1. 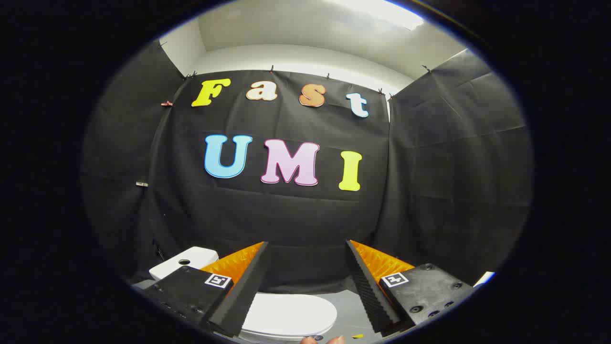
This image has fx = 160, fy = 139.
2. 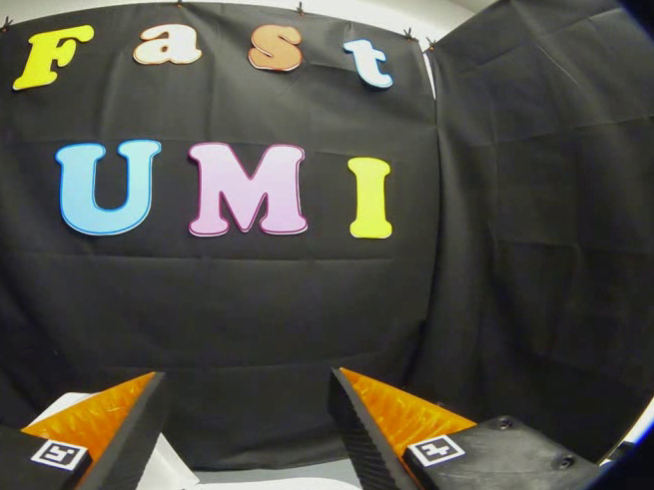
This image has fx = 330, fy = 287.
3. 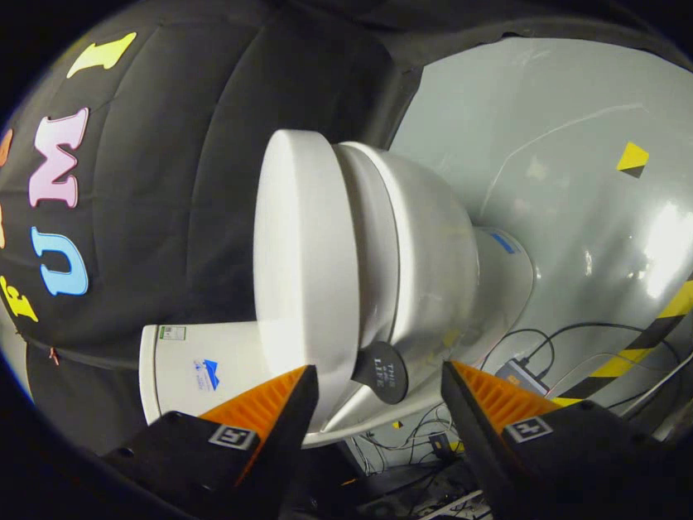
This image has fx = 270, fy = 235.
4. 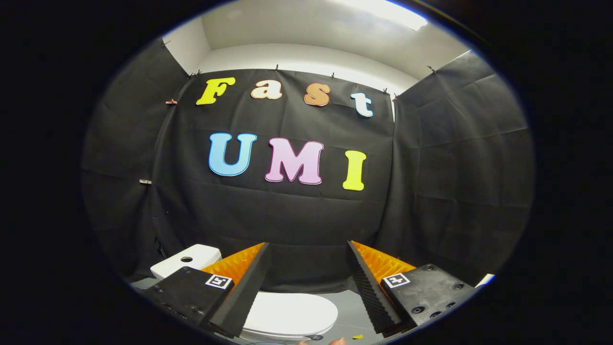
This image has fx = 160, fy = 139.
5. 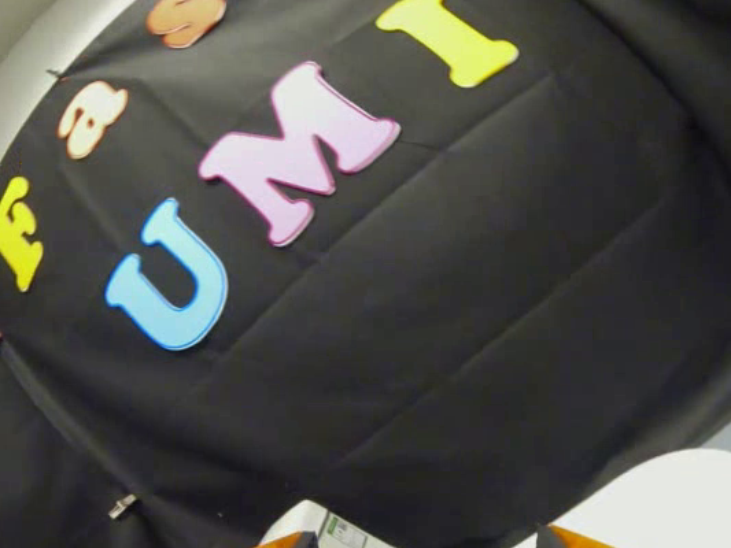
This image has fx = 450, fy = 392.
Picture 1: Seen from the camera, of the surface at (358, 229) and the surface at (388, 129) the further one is the surface at (388, 129).
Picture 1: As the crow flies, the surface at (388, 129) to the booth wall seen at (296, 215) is 43 in.
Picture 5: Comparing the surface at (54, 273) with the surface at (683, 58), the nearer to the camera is the surface at (683, 58).
